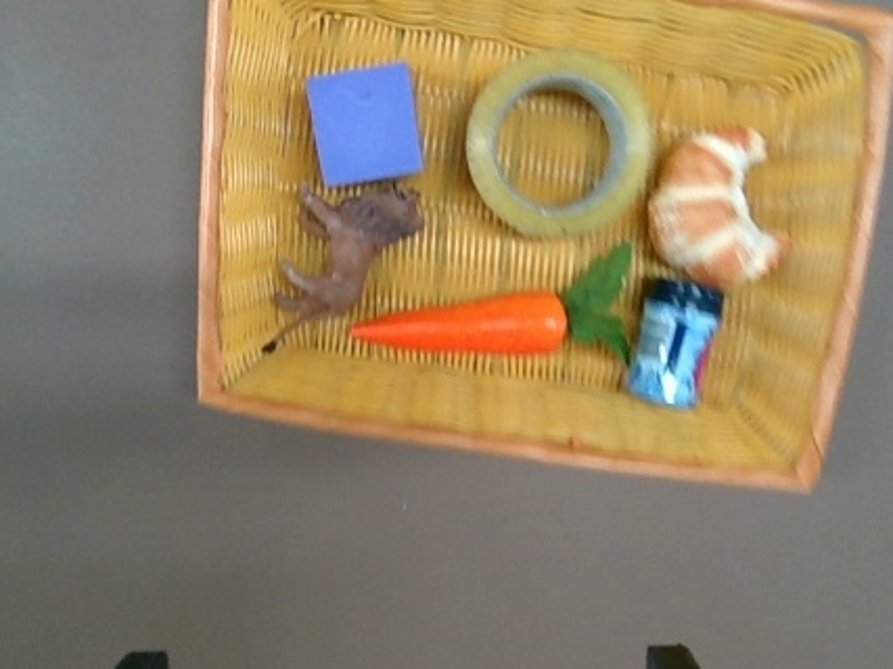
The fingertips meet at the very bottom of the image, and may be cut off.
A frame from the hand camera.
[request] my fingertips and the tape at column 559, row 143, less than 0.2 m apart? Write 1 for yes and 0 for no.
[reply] 0
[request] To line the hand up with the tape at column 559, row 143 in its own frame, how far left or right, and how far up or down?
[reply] 0.077 m right / 0.162 m up
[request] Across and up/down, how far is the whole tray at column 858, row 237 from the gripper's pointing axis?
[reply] 0.252 m right / 0.099 m up
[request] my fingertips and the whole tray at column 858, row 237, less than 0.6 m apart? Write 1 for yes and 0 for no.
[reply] 1
